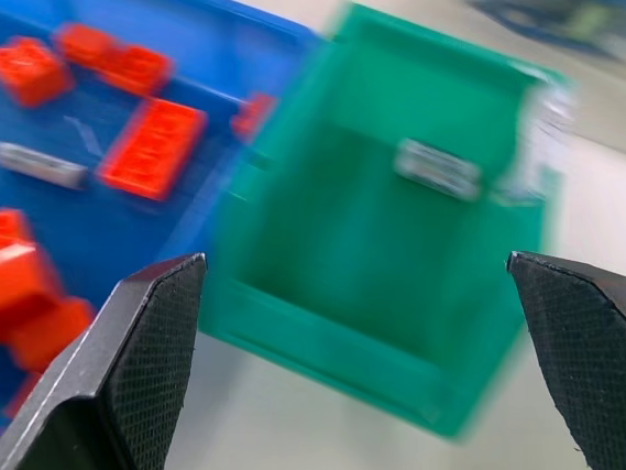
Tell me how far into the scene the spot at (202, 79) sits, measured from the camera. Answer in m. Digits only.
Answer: 0.269
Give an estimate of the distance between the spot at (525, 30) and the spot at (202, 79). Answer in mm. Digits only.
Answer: 302
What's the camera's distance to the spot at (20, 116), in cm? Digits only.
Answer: 24.0
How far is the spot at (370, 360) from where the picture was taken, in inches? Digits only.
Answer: 6.5
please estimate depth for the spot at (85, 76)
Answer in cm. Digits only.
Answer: 26.1
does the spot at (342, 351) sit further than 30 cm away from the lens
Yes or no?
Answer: No
